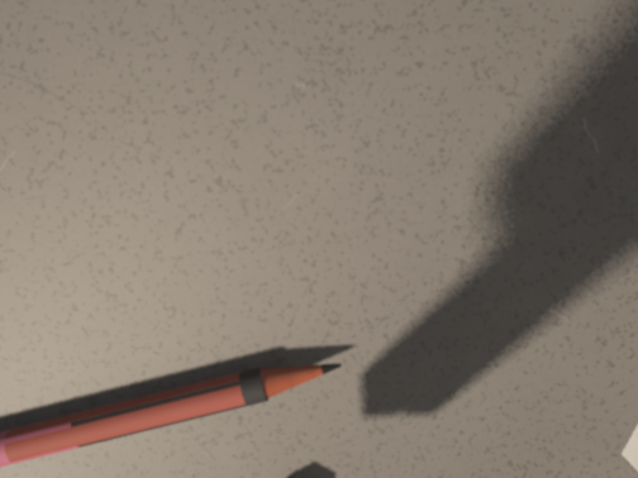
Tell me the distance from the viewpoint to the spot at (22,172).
Approx. 113 millimetres

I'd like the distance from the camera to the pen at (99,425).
Approx. 120 millimetres

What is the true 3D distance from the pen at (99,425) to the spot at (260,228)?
Approx. 52 millimetres

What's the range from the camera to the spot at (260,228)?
Approx. 119 millimetres

